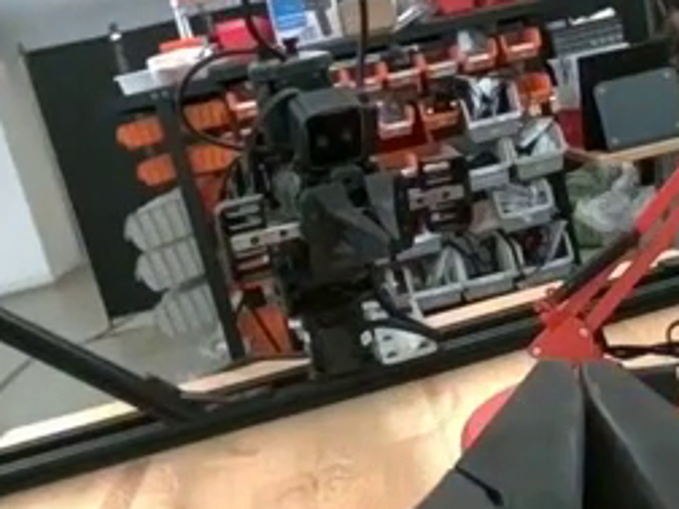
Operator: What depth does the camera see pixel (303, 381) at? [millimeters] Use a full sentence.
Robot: Pixel (303, 381) lies at roughly 791 millimeters from the camera.
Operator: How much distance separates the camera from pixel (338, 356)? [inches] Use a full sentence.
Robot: Looking through the camera, pixel (338, 356) is about 30.3 inches away.
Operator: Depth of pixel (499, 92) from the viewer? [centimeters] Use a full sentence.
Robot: Seen from the camera, pixel (499, 92) lies at a depth of 218.2 centimeters.
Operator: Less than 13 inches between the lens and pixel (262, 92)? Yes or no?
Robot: no
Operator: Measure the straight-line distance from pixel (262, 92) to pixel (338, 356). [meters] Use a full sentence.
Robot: Between pixel (262, 92) and pixel (338, 356), the distance is 0.238 meters.
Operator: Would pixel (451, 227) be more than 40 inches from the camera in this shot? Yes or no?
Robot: yes
